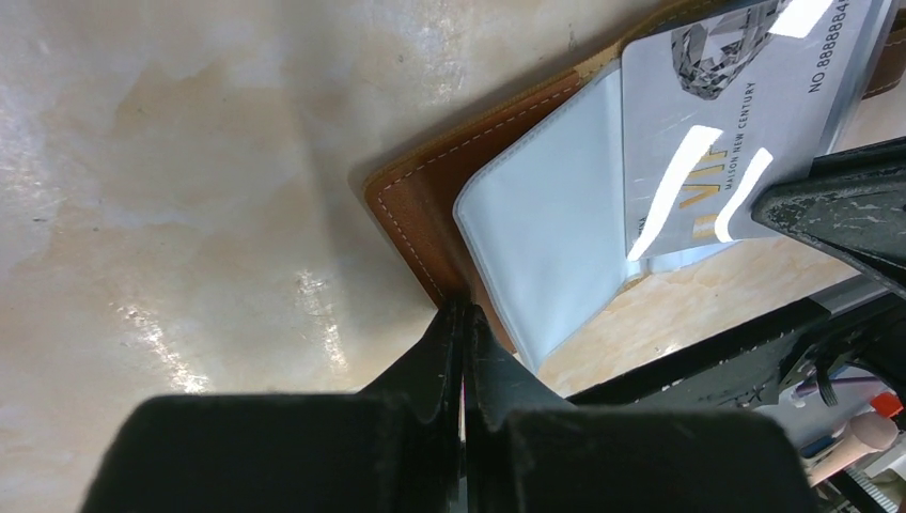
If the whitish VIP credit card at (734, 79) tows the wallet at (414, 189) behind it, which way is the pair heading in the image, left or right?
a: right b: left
a
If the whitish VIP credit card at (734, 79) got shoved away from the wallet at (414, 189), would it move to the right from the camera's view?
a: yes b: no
a
